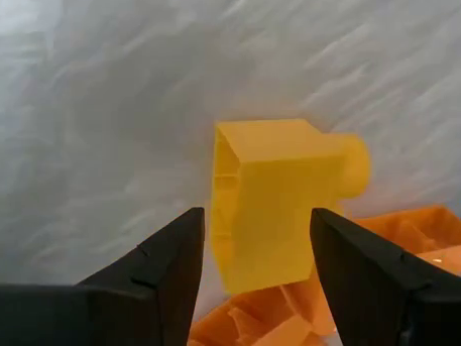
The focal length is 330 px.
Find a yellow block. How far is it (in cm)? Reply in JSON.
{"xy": [287, 168], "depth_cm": 10.8}
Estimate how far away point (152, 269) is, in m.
0.066
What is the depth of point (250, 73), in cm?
12.2
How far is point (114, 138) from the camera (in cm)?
12.1
